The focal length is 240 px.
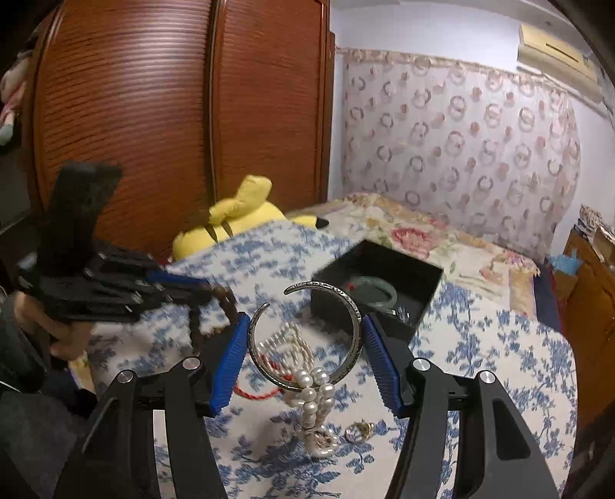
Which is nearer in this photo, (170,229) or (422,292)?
(422,292)

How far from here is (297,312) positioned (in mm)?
294

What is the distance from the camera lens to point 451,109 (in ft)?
4.563

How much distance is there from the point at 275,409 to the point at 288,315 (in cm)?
12.6

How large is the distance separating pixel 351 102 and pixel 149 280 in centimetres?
239.1

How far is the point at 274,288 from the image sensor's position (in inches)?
13.18

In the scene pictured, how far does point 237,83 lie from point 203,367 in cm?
104.2

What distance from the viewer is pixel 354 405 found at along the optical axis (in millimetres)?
188

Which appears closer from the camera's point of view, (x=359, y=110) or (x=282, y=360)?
(x=282, y=360)

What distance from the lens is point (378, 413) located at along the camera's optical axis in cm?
17.8

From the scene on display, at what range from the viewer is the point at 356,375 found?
0.709 feet

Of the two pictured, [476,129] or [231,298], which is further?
[476,129]

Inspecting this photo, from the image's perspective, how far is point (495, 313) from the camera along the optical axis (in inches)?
10.71

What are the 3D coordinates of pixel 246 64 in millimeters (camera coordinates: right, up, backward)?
(-250, 822, -723)

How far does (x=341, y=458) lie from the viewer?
142mm

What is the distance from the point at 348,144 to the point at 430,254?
1.614m

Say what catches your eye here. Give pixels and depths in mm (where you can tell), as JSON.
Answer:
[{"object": "white pearl strand", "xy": [318, 391]}, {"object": "wooden wardrobe", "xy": [153, 114], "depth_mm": 584}, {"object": "red cord", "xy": [256, 391]}, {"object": "open silver cuff bangle", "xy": [354, 310]}]

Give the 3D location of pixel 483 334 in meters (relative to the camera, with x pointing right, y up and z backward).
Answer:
(0.241, -0.103, -0.243)
